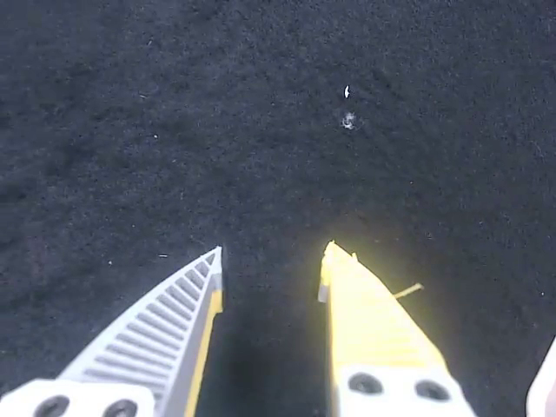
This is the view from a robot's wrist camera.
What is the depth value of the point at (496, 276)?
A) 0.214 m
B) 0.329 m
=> A
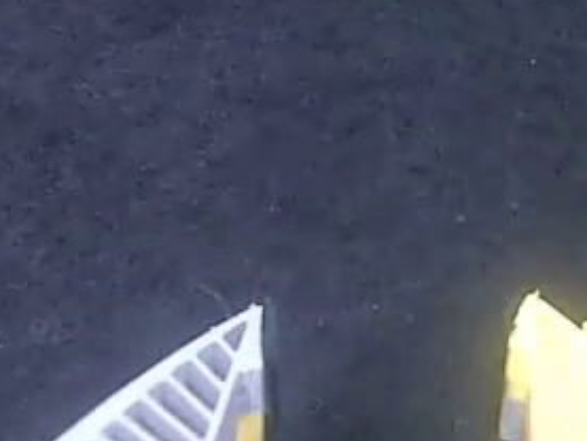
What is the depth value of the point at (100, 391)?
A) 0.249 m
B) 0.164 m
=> B
